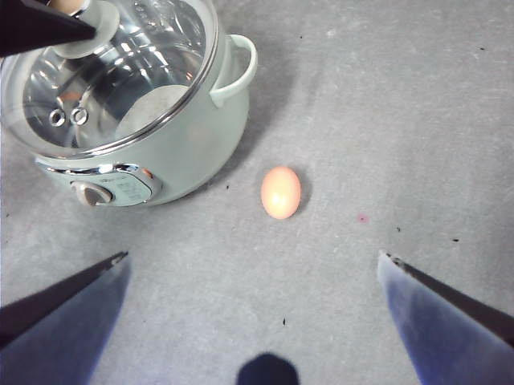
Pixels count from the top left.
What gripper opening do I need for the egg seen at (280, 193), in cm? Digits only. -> 4
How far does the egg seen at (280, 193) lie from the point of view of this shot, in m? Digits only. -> 0.37
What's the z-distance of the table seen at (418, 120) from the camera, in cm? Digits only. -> 41
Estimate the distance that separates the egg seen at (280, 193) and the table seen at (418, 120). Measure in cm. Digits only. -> 18
